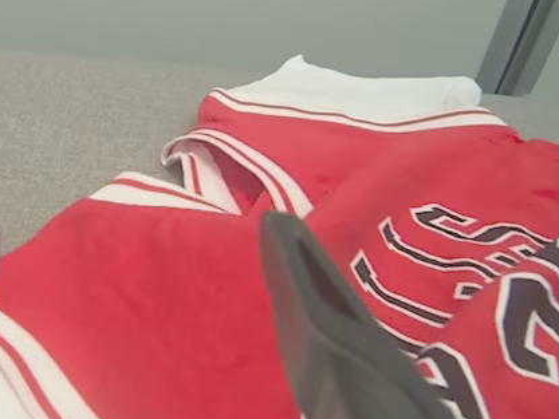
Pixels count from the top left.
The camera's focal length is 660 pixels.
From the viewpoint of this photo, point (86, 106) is 13.8 inches away.
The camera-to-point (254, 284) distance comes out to 8.2 inches.
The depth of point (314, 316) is 3.4 inches.
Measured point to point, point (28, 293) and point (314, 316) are 5.9 inches apart.
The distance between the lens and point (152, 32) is 26.8 inches.
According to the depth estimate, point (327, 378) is 3.2 inches from the camera.
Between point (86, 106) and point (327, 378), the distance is 11.9 inches.
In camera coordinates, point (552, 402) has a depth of 8.1 inches.
